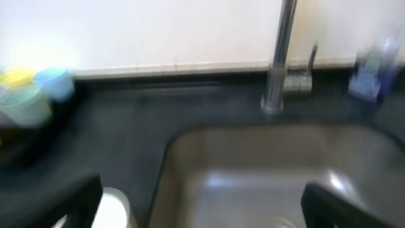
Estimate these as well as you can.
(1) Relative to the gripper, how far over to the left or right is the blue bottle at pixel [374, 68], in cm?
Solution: 27.8 right
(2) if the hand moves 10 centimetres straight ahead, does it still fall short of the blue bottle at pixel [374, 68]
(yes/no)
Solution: Yes
